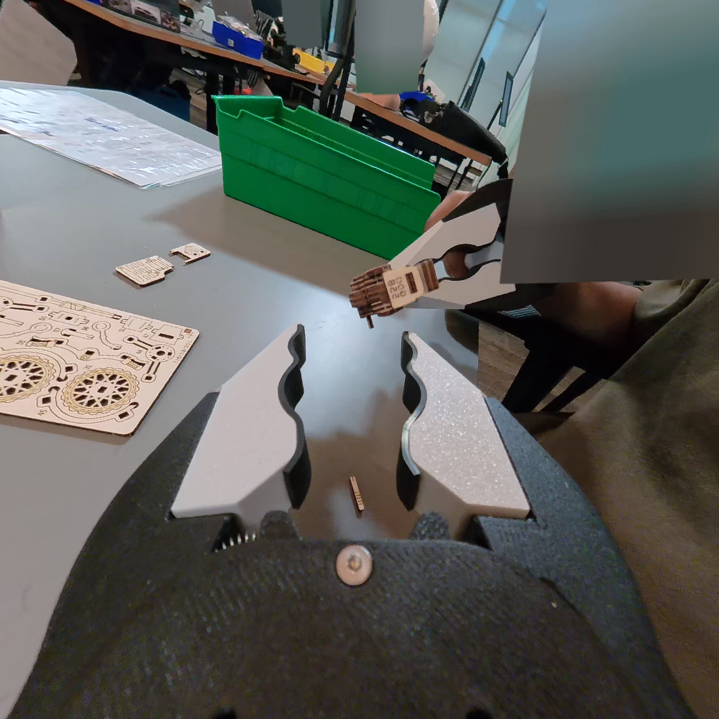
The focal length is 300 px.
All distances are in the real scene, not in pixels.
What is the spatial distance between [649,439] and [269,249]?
0.373 m

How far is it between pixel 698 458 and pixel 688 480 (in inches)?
0.51

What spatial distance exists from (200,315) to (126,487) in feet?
0.655

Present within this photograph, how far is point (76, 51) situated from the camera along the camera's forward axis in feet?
5.467

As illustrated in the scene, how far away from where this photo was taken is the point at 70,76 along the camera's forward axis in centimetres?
171.4

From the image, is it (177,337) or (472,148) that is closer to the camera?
(177,337)

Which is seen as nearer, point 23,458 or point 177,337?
point 23,458

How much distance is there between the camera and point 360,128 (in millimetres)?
1589

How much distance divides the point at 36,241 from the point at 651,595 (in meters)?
0.454

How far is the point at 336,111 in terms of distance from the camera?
1.084 metres

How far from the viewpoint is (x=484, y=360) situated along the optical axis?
1714mm

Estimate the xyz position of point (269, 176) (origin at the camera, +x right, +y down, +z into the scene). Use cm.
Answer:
(-11.3, -23.0, 37.9)

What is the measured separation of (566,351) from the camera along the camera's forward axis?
1.193ft

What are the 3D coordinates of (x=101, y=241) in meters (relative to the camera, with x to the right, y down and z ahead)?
(-0.226, -0.103, 0.264)

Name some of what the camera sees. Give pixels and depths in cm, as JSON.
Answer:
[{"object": "assembly", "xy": [369, 291], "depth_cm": 17.2}, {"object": "grey table", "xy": [252, 280], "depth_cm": 29.6}, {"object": "green bin", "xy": [322, 171], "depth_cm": 36.3}, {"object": "laminated sheet", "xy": [105, 136], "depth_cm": 41.2}, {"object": "small wooden pin", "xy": [357, 493], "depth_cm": 17.7}, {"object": "wooden part sheet", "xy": [78, 361], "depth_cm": 18.0}]

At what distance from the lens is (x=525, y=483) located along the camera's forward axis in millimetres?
68

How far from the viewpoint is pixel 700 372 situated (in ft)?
0.627

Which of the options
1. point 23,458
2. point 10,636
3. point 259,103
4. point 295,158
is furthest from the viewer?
point 259,103
